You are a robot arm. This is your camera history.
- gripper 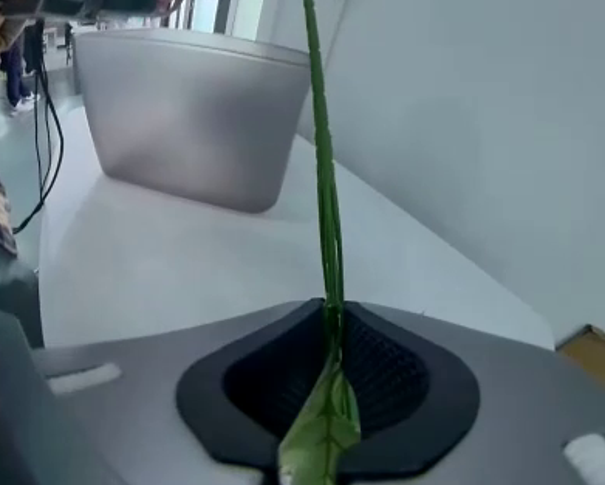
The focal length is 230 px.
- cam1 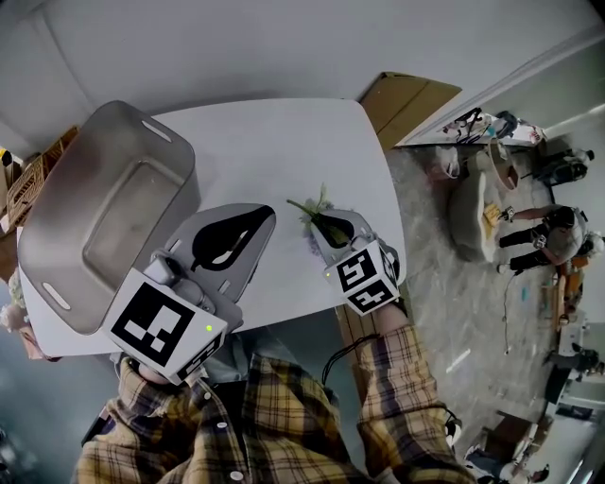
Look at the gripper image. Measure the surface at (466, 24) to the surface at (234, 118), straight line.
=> 55cm.
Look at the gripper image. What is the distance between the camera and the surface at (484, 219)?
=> 49cm.
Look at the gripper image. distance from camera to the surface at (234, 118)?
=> 26cm.
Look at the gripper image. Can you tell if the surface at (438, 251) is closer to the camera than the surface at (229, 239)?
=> No.
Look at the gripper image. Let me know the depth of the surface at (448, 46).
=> 35cm.
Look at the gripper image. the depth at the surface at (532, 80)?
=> 26cm.
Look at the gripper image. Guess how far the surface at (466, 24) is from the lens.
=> 29cm.
